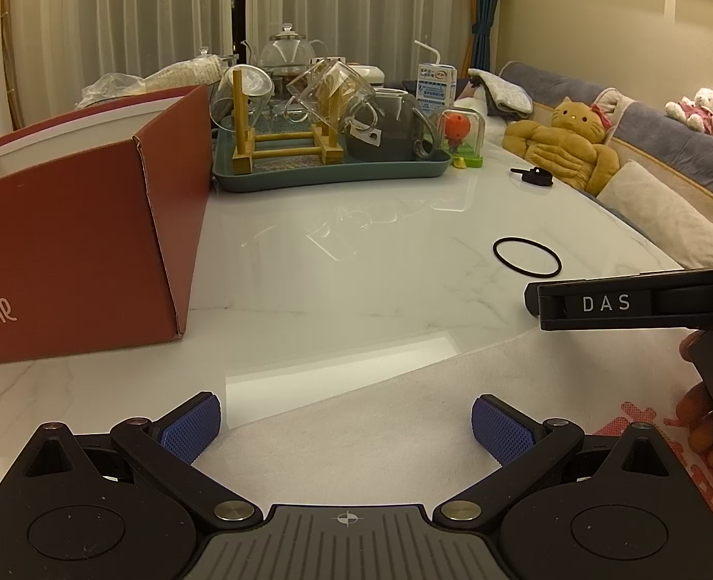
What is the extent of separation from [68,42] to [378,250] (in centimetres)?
188.6

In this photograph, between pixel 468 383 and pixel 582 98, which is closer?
pixel 468 383

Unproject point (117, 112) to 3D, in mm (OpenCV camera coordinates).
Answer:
(-223, -170, 284)

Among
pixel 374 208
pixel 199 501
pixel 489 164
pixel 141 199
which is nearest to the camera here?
pixel 199 501

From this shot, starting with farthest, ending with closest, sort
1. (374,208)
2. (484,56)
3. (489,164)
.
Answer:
(484,56) > (489,164) > (374,208)

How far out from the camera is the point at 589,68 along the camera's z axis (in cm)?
127.4

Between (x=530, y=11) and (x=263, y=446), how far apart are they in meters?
2.225

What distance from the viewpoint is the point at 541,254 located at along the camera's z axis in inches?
10.47

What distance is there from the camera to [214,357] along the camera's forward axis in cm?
17.3

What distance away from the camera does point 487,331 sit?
0.641 feet

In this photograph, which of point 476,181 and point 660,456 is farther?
point 476,181

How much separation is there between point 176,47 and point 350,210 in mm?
1617

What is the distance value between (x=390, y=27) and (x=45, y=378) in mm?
1687

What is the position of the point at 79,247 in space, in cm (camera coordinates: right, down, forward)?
(-11.9, -1.9, 13.4)

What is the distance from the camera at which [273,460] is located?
126 millimetres

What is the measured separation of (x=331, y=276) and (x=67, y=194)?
15.3 cm

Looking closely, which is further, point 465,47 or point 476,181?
point 465,47

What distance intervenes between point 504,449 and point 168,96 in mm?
375

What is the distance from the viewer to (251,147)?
14.89 inches

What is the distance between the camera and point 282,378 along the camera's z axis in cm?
16.5

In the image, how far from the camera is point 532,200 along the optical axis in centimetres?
35.8

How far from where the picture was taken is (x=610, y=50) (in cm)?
115.4

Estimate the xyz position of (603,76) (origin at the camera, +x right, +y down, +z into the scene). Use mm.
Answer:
(1068, -929, 1220)
